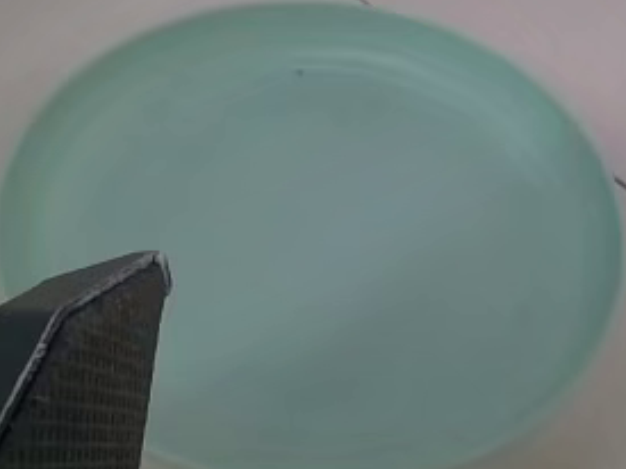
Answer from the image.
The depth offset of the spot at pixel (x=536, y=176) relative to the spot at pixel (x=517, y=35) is -67 mm.
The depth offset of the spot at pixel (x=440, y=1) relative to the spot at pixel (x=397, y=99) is 62 mm.
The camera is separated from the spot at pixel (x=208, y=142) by 327 mm.
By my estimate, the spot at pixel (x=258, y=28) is 353 mm from the camera.
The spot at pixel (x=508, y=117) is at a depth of 338 mm.
